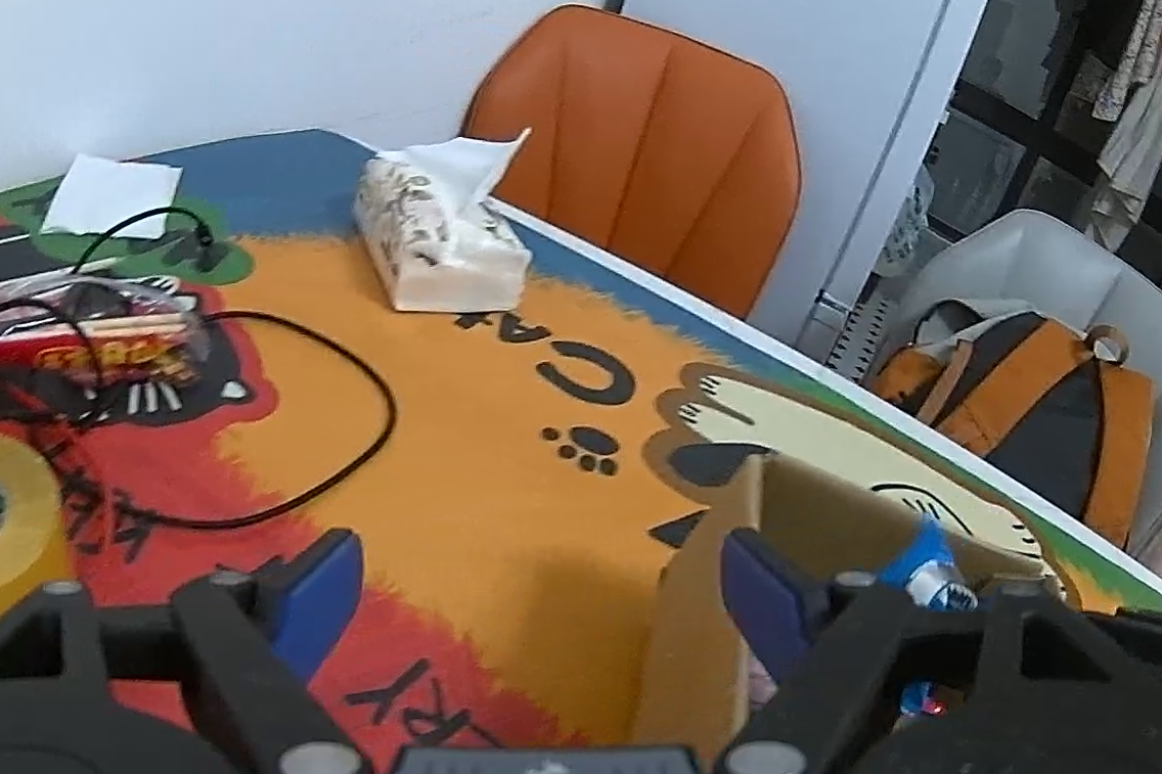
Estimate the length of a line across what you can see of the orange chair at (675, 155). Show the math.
Actual span: about 46.5 cm
Edges: (493, 65), (795, 215)
Span in pixels = sqrt((795 - 493)^2 + (215 - 65)^2) = 337 px
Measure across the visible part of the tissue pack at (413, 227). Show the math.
Actual span: about 10.8 cm
Edges: (358, 229), (508, 224)
Span in pixels = sqrt((508 - 358)^2 + (229 - 224)^2) = 150 px
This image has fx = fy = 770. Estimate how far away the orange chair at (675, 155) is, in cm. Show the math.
Depth = focal length * actual span / span in pixels = 770 * 46.5 / 337 = 106.2 cm
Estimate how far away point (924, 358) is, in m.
0.844
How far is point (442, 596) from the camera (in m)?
0.310
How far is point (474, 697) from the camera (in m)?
0.272
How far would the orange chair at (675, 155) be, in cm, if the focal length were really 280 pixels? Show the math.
Depth = focal length * actual span / span in pixels = 280 * 46.5 / 337 = 38.6 cm
